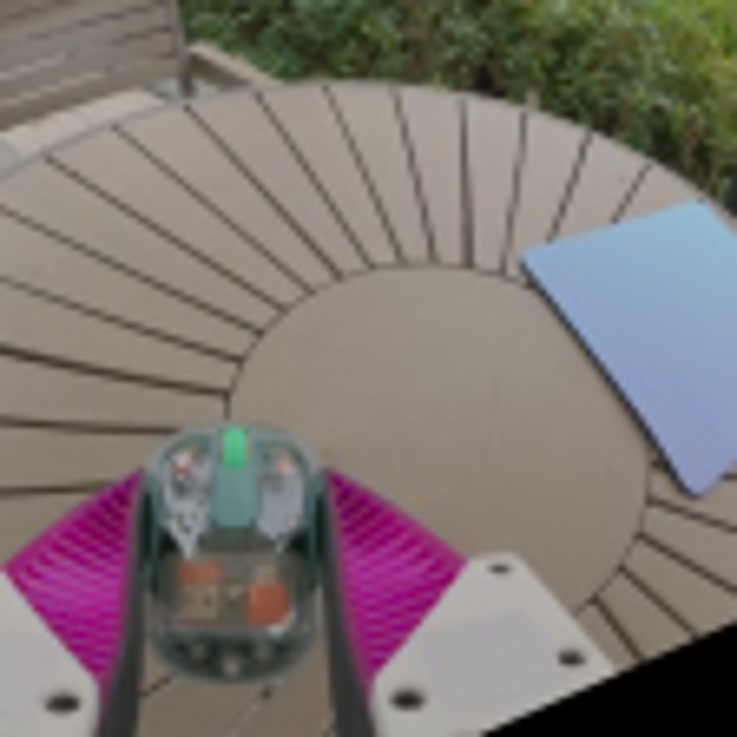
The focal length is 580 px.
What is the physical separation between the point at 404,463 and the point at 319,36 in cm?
201.5

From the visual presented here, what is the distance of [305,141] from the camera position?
0.46 m

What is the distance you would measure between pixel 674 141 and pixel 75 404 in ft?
5.14

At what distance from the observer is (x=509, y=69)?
1.58 m

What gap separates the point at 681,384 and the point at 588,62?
4.653ft

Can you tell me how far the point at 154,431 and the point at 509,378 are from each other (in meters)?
0.20

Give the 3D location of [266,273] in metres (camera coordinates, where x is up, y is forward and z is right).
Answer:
(0.060, 0.357, -0.064)

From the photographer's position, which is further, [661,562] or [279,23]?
[279,23]

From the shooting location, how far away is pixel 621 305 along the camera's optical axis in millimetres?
375

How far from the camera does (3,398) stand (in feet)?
0.88

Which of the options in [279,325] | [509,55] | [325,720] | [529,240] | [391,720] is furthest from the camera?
[509,55]

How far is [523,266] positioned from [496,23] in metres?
1.56

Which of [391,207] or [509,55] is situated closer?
[391,207]

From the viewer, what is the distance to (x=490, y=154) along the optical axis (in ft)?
1.60

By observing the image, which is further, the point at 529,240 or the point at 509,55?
the point at 509,55

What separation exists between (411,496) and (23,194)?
36.1 cm

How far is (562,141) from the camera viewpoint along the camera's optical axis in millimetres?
524

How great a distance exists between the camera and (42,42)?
697 millimetres

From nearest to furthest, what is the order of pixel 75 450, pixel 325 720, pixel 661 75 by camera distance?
pixel 325 720, pixel 75 450, pixel 661 75

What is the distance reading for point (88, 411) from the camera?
0.900 ft

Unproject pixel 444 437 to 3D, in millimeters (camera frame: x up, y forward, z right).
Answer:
(-37, 300, 41)

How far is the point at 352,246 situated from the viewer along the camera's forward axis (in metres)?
0.38

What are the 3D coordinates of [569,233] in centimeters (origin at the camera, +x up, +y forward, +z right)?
(9.7, 42.6, 16.2)
